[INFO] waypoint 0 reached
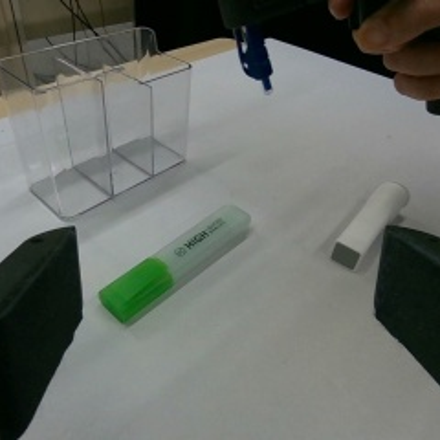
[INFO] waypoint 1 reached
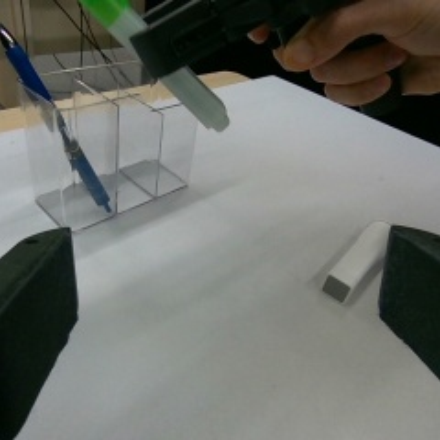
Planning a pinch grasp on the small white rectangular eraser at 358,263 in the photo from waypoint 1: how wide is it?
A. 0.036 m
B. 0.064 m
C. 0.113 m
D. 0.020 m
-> D
